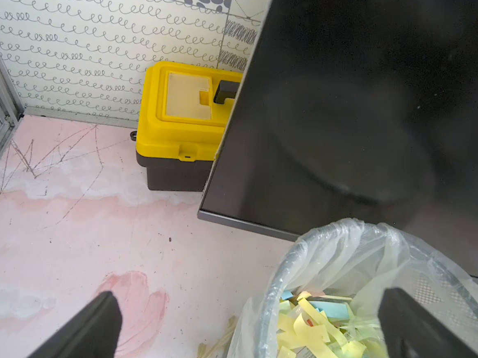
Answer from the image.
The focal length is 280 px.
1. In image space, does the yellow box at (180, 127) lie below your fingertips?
no
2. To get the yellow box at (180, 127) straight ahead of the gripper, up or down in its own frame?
down
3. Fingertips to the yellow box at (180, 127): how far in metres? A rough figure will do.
0.34 m
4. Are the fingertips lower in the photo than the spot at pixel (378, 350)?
no
